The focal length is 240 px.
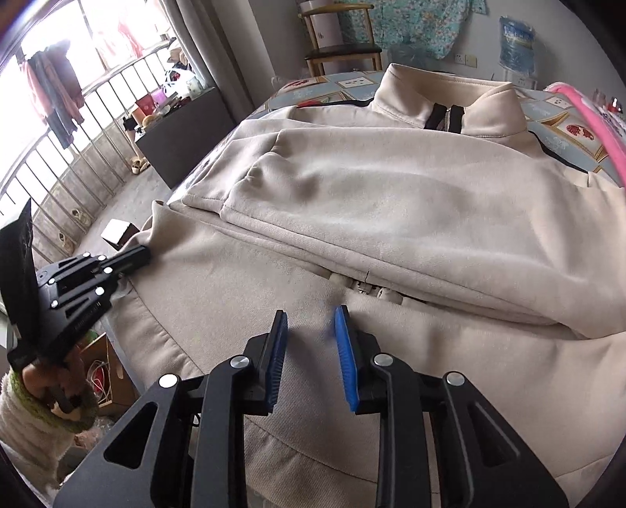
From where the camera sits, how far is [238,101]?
4.147ft

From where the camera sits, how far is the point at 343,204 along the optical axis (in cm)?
17.1

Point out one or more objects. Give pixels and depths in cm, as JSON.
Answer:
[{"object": "bed", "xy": [351, 83], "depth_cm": 36.6}, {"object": "cream jacket", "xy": [391, 186], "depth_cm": 16.7}]

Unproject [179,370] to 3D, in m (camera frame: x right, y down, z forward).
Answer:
(-0.083, 0.072, 0.125)

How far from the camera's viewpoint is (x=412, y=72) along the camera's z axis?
208 mm

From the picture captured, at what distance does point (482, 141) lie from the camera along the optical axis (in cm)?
15.6

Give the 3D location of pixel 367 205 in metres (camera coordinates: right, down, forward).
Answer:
(0.041, -0.038, 0.165)

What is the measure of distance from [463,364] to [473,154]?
0.558ft

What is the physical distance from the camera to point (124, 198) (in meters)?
1.476

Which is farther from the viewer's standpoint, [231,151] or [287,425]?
[231,151]

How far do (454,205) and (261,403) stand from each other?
0.164 m

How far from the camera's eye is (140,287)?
17.3cm

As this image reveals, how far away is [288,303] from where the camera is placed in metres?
0.133

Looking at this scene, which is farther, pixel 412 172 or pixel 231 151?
pixel 231 151

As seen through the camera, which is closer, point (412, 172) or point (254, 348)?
point (254, 348)

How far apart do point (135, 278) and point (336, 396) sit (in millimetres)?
198

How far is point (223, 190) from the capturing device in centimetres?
20.2

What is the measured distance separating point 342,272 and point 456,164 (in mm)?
138
